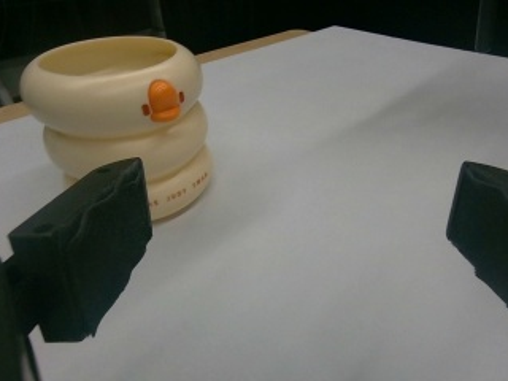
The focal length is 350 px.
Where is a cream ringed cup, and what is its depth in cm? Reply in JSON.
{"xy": [123, 119], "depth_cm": 17.9}
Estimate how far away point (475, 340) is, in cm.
16.4
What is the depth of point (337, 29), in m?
0.668
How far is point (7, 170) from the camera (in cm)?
27.6
